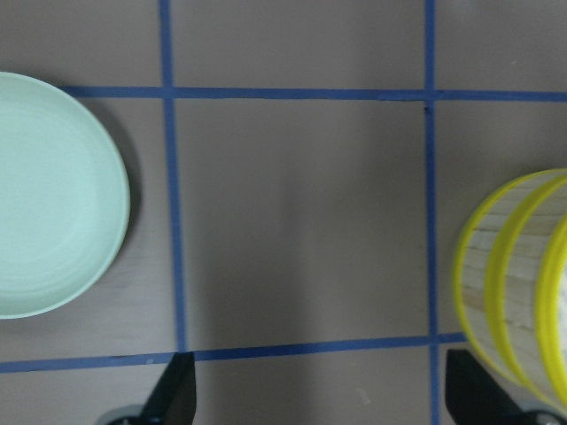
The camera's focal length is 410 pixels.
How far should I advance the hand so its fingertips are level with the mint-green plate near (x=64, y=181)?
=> Approx. 20.5 cm.
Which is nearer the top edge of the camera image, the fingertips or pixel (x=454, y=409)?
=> The fingertips.
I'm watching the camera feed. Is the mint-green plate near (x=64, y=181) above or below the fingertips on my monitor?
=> Above.
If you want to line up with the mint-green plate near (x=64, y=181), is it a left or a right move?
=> Left.
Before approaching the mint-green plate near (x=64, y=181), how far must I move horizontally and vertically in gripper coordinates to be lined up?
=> Left by 20.6 cm, up by 6.5 cm.
